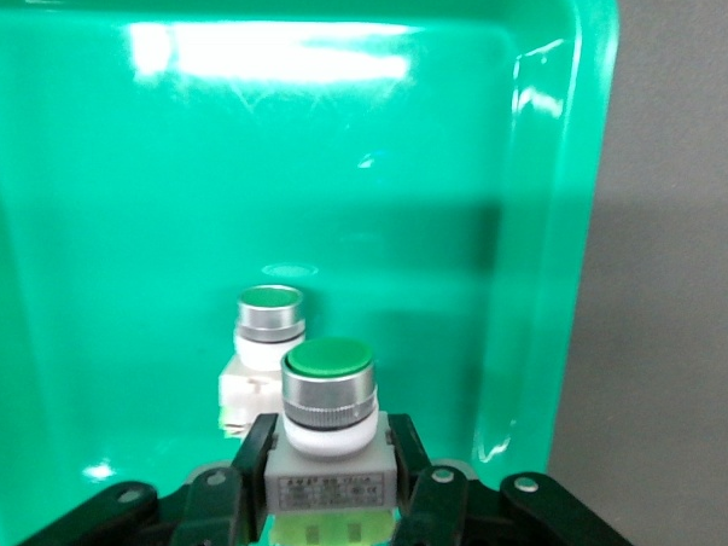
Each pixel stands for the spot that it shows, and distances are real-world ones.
What's the distance between pixel (185,38) and pixel (494,366)?
About 184 mm, straight-line.
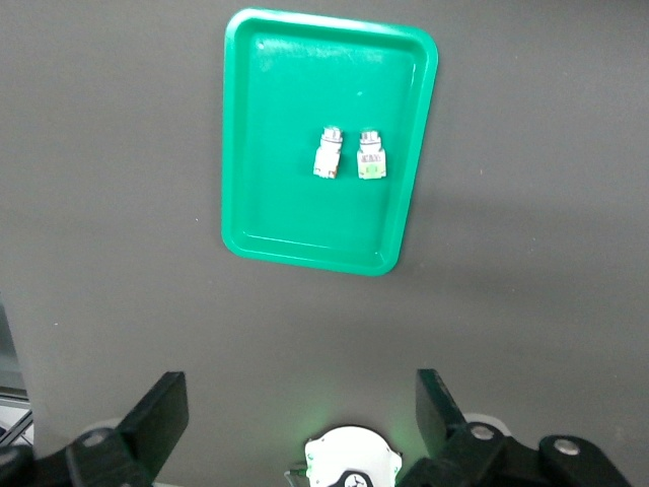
What's the distance between pixel (389,321) and pixel (57,46)?
About 628 mm, straight-line.
